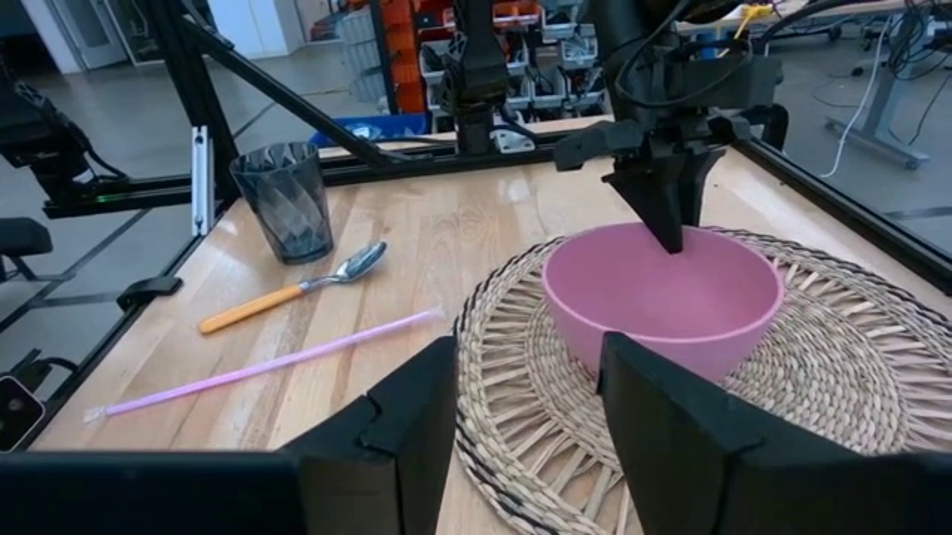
Q: To get the cup out of the picture by the shortest sideways route, do I slide it left or right?
A: left
Q: If the gripper was sweeping leftward in the camera view to line up with the pink straw and stopped now, which describes its error, overshot or stopped short?
A: stopped short
